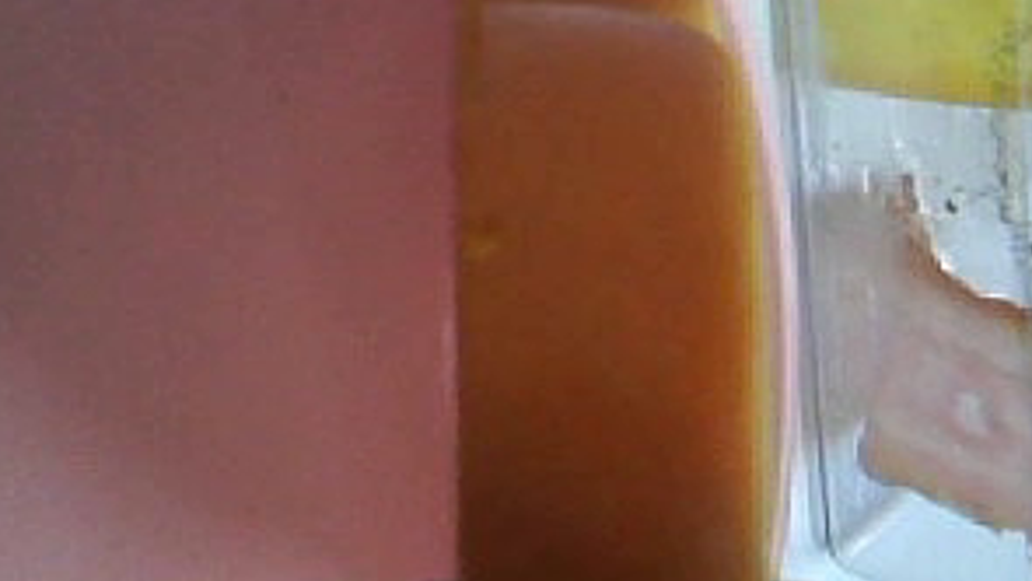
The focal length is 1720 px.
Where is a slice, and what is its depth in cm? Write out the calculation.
Position in the image: (613, 334)
Opposite edges: (463, 551), (771, 551)
Size in pixels = 771 - 463 = 308 px
True size ≈ 1.8 cm
Distance from the camera = focal length * true size / size in pixels = 1720 * 1.8 / 308 = 10.1 cm
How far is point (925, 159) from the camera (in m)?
0.28
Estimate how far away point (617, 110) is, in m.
0.10
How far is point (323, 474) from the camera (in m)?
0.21
